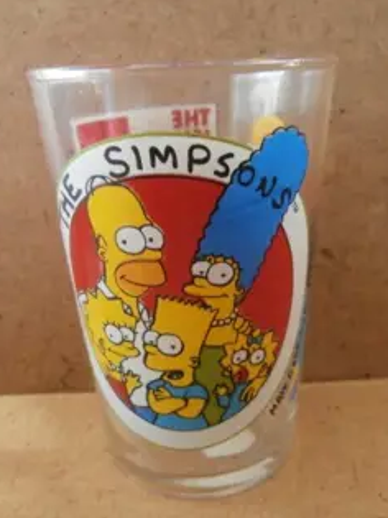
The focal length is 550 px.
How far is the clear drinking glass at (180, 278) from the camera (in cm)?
16.2
